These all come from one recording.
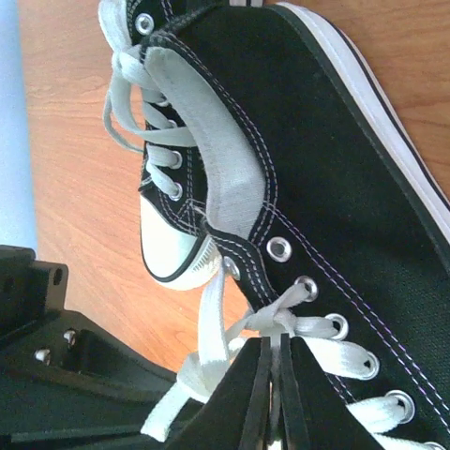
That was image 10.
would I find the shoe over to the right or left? right
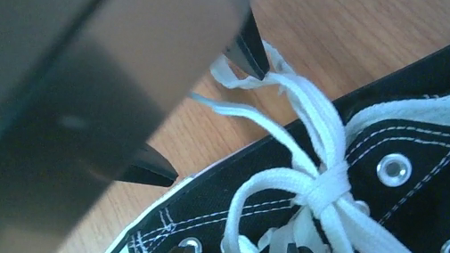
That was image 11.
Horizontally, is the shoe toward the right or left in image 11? right
